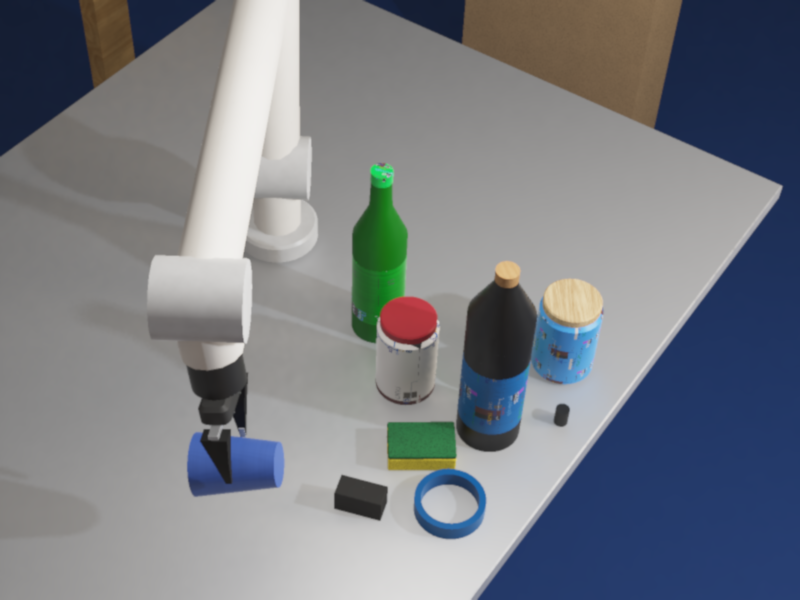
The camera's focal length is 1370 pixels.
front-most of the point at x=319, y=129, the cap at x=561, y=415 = The cap at x=561, y=415.
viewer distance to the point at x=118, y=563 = 1.72 metres.
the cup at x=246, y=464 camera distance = 1.60 metres.
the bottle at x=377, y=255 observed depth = 1.85 metres.
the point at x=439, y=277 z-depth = 2.07 metres.
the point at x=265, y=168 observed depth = 1.97 metres.
